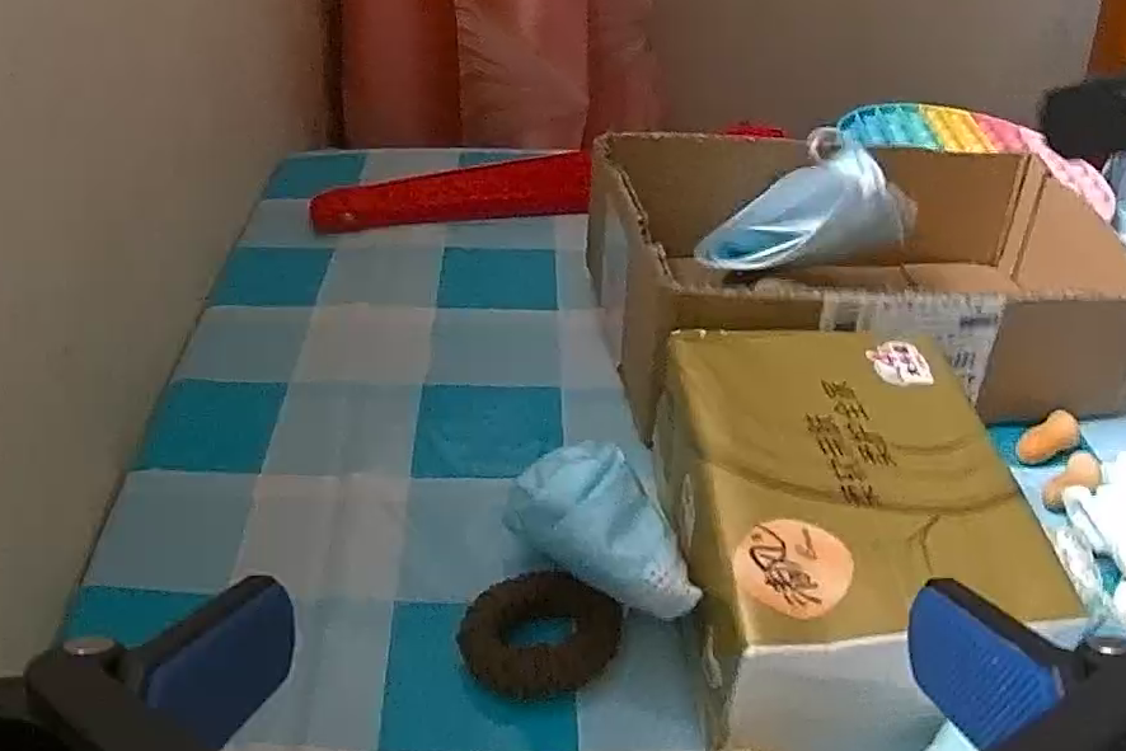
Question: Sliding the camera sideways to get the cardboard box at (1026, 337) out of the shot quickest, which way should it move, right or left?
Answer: Left

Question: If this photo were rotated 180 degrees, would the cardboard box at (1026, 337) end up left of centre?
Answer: Yes

